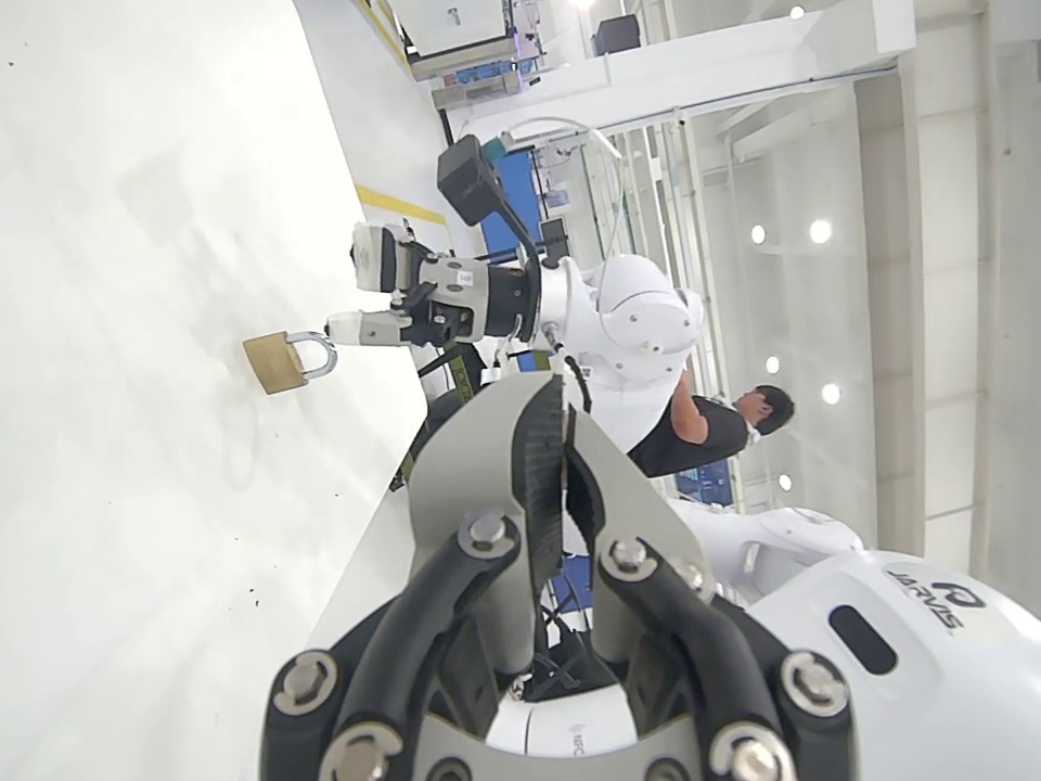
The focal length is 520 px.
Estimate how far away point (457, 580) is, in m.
0.08
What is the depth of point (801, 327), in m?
5.00
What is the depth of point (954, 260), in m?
3.28
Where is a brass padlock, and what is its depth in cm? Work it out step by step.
Location: (277, 365)
Edge pixels: (285, 332), (299, 386)
Apparent span = √((299 − 285)² + (386 − 332)²) = 56 px
Real span ≈ 4.3 cm
Depth = focal length × real span ÷ apparent span = 520 × 4.3 ÷ 56 = 39.9 cm
